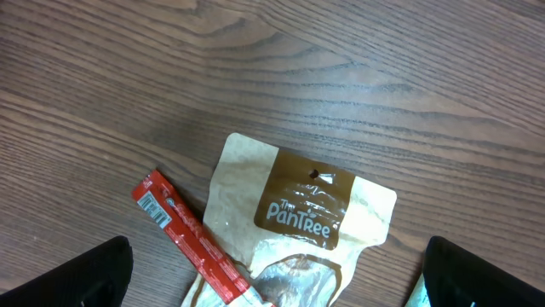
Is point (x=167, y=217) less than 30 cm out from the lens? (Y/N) Y
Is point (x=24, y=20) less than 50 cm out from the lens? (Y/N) Y
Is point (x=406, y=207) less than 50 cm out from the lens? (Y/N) Y
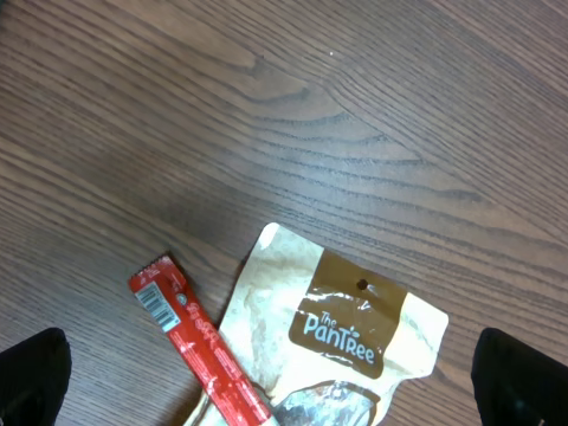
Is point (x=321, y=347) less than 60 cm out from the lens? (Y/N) Y
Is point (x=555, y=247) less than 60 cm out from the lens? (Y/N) Y
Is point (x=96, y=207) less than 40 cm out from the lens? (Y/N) Y
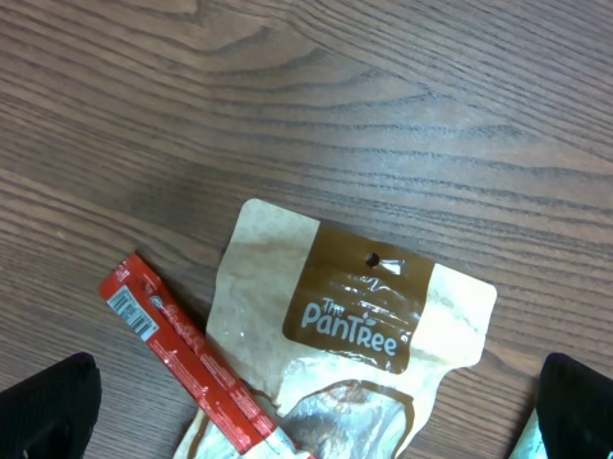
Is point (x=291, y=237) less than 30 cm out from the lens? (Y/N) Y
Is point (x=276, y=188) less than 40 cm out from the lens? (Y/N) Y
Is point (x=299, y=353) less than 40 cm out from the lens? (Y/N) Y
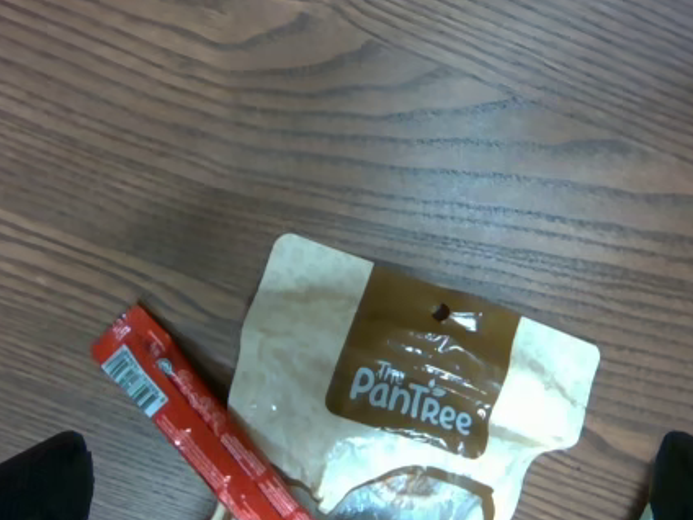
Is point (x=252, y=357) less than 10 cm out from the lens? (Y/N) N
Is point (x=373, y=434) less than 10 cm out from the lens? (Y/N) N
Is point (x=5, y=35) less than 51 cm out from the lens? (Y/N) Y
